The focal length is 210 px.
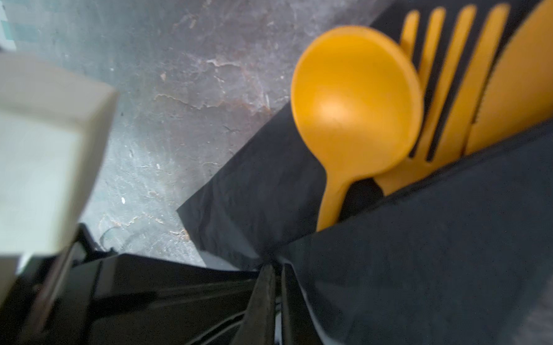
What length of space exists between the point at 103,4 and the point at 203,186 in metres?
0.153

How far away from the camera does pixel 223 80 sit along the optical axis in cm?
10.6

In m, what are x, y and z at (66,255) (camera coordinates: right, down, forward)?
(-0.092, 0.034, 0.093)

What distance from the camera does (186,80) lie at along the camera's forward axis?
0.122 meters

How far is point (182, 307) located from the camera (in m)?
0.082

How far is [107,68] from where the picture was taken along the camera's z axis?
6.92 inches

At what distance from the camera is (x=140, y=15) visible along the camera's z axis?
0.130 m

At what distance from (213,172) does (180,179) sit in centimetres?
3.9

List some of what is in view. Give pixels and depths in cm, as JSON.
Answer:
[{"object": "spoon", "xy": [356, 101], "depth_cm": 6.0}]

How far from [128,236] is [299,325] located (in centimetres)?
26.9

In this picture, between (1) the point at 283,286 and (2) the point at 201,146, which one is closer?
(1) the point at 283,286

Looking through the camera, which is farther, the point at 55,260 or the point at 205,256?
the point at 205,256

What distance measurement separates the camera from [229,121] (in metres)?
0.111

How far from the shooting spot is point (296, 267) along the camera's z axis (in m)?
0.098

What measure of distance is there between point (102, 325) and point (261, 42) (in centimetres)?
11.2

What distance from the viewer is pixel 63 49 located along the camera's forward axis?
0.739 feet

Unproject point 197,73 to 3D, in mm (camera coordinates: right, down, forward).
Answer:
(-44, -52, 115)

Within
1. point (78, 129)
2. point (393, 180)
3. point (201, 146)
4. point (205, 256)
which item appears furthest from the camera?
point (205, 256)
